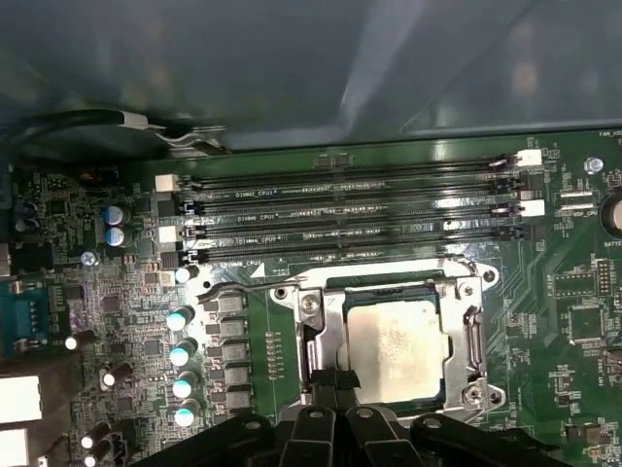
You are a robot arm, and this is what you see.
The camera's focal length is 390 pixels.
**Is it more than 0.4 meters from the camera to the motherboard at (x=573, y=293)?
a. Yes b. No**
b.

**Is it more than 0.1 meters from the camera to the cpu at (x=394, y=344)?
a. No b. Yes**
b.

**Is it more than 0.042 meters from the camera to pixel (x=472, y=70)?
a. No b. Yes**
b.

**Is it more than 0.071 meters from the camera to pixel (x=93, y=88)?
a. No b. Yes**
b.

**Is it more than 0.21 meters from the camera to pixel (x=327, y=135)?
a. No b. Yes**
a.

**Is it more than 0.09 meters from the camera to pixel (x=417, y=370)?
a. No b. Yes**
b.

